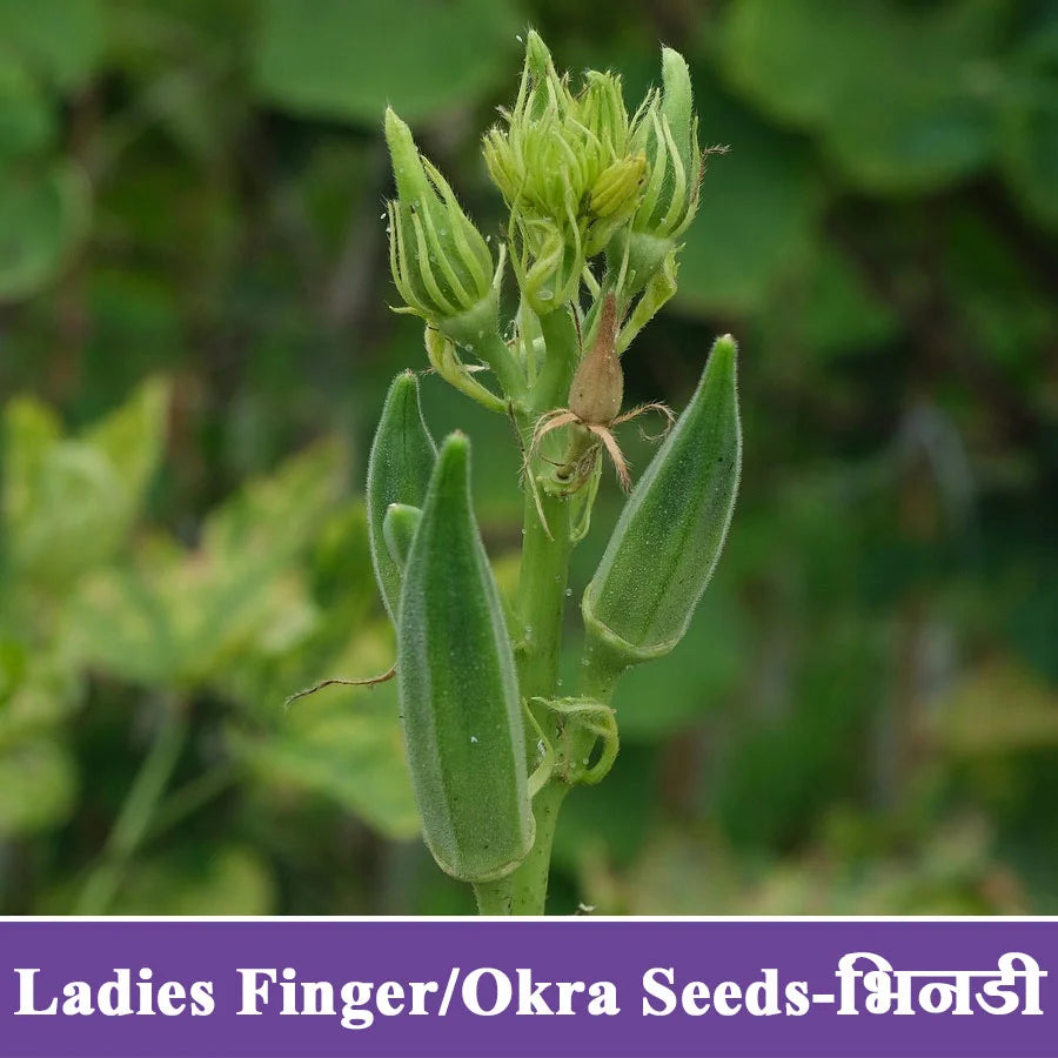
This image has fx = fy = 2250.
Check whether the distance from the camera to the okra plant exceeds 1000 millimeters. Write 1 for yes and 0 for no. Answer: 0
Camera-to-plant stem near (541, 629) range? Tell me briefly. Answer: Somewhere near 526 millimeters.
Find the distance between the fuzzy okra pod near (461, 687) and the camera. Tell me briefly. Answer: Approximately 511 millimeters.
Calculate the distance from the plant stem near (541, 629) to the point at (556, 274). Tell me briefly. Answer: Looks like 83 millimeters.
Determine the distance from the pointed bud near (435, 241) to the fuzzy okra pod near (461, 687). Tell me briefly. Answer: Looks like 101 millimeters.
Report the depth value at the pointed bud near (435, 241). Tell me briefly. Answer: Somewhere near 510 millimeters.
